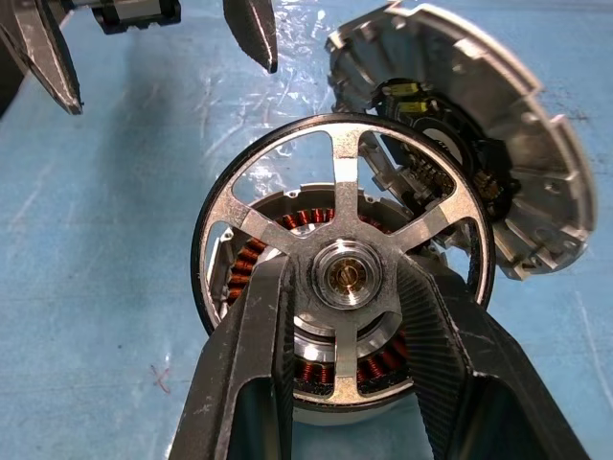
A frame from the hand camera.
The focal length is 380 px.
**Depth-wise, the spoked rotor at pixel (345,278) or point (82,229): which comes first? Answer in JSON.**
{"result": "spoked rotor at pixel (345,278)"}

**the depth at point (343,443)? (in mm) Answer in JSON.**
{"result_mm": 141}

**From where this photo was taken, how far away is point (194,91)? (in mm) Answer in JSON.**
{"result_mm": 266}

**distance from camera to point (268,320)? (in mm) Answer in JSON.**
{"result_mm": 69}

**Looking at this photo, what's the depth of point (530,321)? (in mm) Answer in JSON.**
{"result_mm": 173}

**Range to point (333,311)? (in mm) Answer in JSON.**
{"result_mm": 99}

**Compute the depth of point (241,168) in camera coordinates. (in mm) Answer in JSON.**
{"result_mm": 99}

